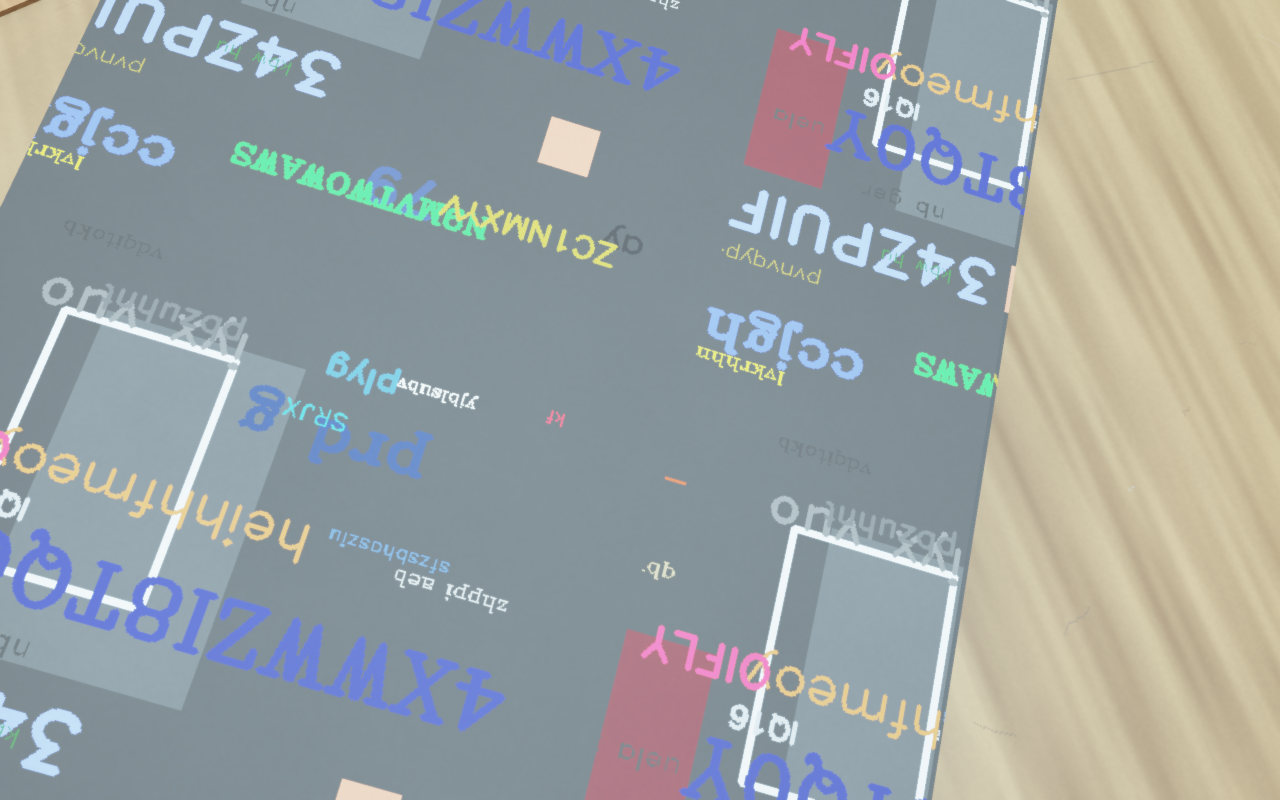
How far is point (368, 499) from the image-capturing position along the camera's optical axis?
235 millimetres

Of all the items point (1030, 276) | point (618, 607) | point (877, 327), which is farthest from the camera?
point (1030, 276)

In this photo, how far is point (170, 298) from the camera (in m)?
0.241

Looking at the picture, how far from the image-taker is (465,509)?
0.237 m

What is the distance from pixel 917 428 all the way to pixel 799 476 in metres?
0.021

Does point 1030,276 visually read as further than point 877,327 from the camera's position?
Yes

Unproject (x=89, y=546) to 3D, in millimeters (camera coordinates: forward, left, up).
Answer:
(225, 72, -19)

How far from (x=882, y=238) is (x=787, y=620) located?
0.214ft

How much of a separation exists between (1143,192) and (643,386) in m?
0.117

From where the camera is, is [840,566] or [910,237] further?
[910,237]

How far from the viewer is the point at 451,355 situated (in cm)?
24.6

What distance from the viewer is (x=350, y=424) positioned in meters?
0.239

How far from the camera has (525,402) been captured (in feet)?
0.806

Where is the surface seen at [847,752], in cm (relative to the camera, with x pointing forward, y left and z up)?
(23.4, -2.8, -4.8)

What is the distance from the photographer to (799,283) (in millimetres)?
263

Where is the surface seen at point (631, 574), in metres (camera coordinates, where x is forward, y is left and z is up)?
(0.238, 0.001, -0.024)

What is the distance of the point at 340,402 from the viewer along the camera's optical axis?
0.788ft

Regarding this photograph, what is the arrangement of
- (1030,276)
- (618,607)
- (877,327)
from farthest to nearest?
(1030,276)
(877,327)
(618,607)

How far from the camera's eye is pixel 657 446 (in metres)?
0.247

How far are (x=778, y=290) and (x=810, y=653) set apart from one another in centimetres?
5.7

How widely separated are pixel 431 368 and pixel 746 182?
0.059 meters

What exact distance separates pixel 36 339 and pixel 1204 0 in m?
0.228

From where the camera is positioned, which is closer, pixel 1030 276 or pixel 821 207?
pixel 821 207
